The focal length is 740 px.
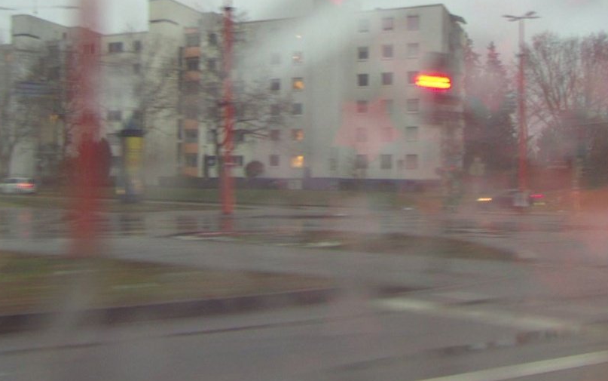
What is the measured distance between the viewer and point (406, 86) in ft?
258

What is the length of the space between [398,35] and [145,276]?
72.2 meters

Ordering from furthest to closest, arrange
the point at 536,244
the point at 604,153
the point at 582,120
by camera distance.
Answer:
the point at 604,153
the point at 582,120
the point at 536,244

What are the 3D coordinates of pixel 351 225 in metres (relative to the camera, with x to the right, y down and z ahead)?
(1.20, 0.87, 19.94)

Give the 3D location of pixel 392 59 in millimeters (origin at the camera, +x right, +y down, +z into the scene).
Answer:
(9057, -13180, 78986)

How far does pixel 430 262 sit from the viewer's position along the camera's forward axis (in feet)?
41.6

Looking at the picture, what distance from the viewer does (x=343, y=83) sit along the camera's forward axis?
8023 cm

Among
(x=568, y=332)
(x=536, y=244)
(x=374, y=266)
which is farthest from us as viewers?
(x=536, y=244)

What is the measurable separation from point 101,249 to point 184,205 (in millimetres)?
27544

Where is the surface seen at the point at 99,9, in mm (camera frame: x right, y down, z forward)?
(-3671, -3109, 12861)

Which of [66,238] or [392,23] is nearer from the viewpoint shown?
[66,238]

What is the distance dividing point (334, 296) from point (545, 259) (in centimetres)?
686

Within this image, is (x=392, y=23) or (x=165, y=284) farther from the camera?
(x=392, y=23)

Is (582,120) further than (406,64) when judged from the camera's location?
No

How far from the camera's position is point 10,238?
1770 cm

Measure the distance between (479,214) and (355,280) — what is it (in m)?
3.59

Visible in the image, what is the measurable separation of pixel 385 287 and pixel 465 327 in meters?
2.06

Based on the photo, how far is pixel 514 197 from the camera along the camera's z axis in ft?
168

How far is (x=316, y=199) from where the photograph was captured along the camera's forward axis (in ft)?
187

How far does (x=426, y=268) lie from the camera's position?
41.5 ft

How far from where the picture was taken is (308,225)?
20082mm

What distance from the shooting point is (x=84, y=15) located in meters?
12.7

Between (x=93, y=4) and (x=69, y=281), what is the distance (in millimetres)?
5860
